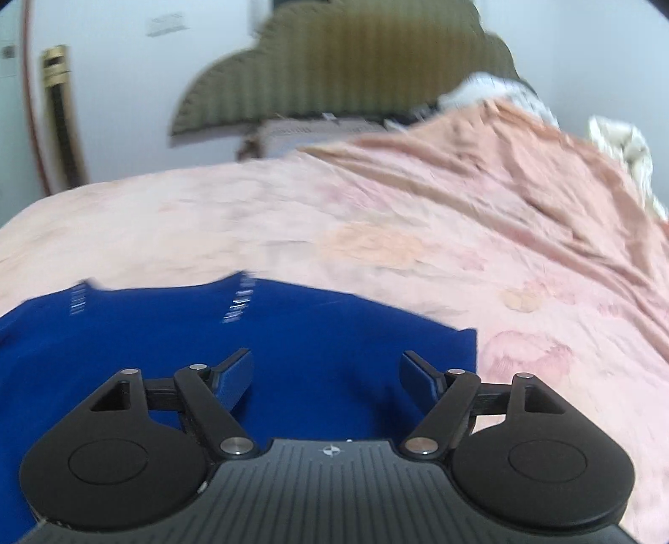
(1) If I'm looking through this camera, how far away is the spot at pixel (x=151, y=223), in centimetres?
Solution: 36.7 cm
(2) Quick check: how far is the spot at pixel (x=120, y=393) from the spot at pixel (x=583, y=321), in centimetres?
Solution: 30.7 cm
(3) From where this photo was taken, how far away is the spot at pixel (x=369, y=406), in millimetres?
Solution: 167 mm
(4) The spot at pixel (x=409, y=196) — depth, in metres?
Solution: 0.396 m
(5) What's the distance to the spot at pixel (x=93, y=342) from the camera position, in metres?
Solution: 0.197 m
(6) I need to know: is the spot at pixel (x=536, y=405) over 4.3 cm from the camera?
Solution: yes
